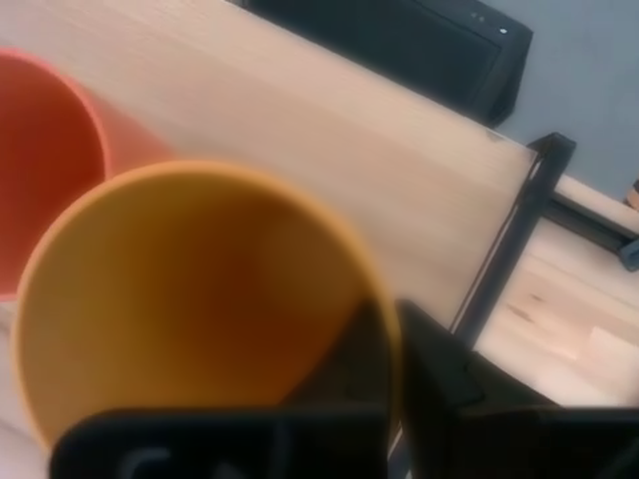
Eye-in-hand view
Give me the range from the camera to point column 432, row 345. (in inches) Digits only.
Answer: 3.1
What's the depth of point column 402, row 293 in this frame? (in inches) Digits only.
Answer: 8.9
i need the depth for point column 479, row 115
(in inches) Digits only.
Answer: 29.1
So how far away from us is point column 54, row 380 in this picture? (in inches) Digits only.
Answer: 4.1
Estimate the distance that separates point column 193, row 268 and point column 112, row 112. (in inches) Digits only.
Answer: 2.4
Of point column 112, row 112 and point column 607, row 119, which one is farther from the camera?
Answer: point column 607, row 119
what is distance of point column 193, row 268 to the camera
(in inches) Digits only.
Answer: 5.9
